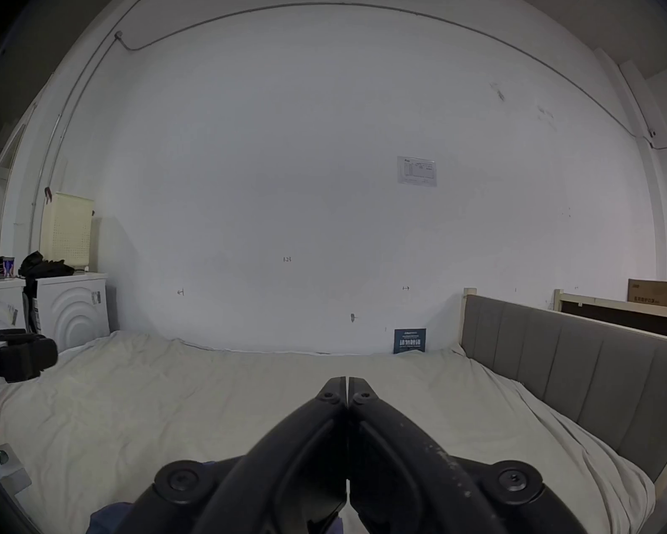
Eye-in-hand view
depth of the point at x=483, y=445 ... 37.9 centimetres
the point at x=218, y=161 distance to camera ... 118.9 centimetres
measured depth of the point at x=349, y=156 ... 118.5 centimetres
